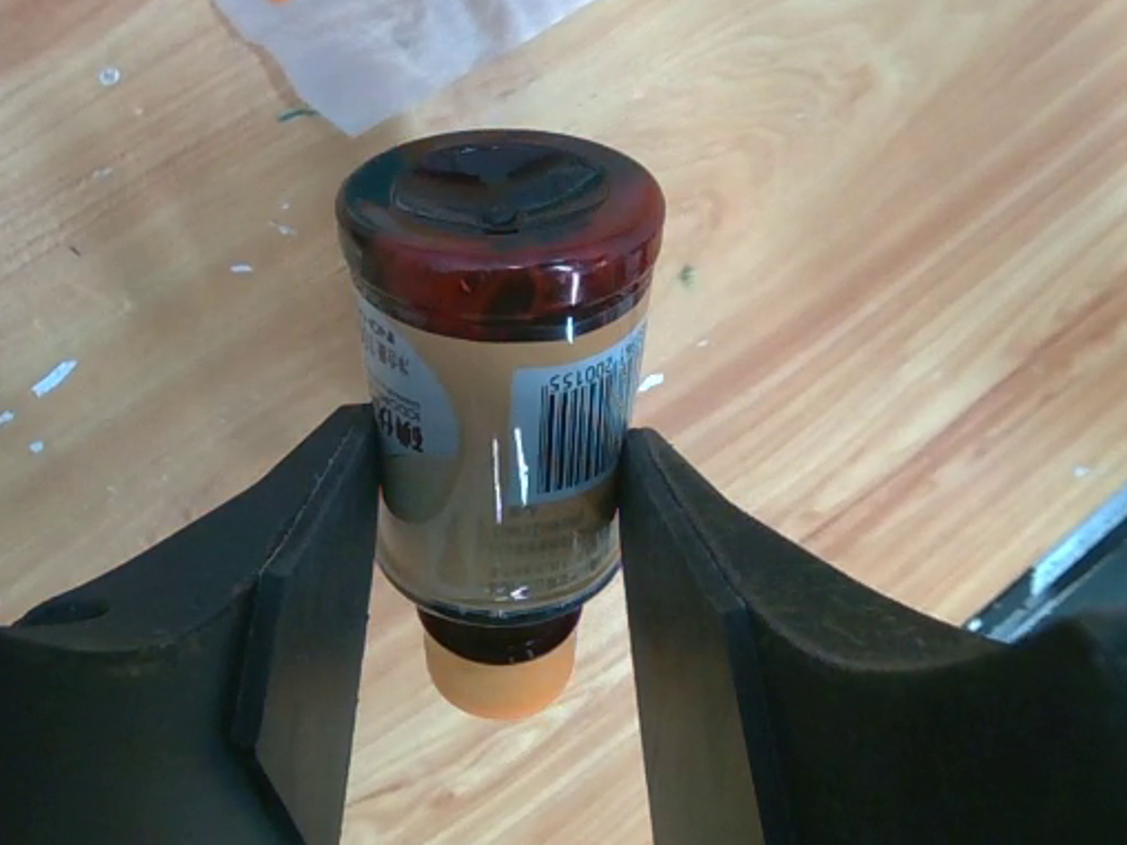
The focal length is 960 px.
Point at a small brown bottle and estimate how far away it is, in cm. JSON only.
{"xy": [504, 382], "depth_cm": 11.8}
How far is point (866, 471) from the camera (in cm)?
25.7
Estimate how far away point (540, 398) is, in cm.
12.0
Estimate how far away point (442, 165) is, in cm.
13.0
